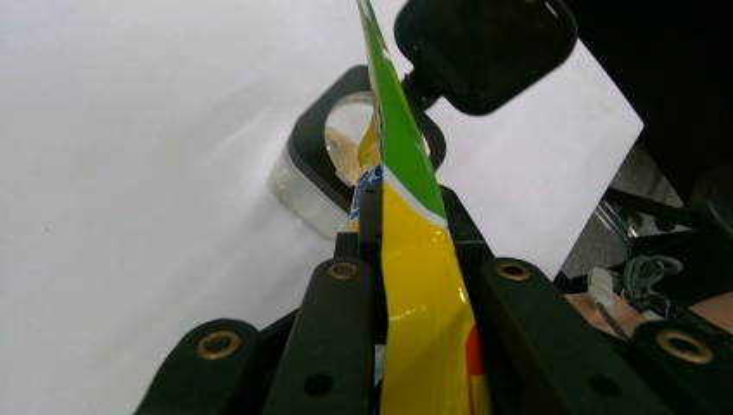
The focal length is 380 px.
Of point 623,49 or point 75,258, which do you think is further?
point 623,49

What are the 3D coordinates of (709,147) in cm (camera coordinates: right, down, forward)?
(96.7, -16.9, 105.0)

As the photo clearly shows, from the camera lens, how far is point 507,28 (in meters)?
0.171

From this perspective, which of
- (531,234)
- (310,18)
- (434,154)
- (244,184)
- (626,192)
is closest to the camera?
(434,154)

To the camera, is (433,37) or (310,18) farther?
(310,18)

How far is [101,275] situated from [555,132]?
39.2 cm

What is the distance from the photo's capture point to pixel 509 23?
16.9cm

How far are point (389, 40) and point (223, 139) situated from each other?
0.166 metres

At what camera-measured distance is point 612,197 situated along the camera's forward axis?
1.331 m

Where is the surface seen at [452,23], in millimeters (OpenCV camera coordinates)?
(42, -90, 182)

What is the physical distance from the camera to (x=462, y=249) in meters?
0.087

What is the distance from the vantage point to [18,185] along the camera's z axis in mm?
203

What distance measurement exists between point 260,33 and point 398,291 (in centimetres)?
26.3

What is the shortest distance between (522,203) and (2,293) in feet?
1.193

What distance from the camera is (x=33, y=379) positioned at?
0.621 feet

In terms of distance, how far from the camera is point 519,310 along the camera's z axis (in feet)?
0.212

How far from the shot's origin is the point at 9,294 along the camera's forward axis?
19.3 cm

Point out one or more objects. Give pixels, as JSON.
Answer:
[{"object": "clear round container", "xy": [334, 173]}]
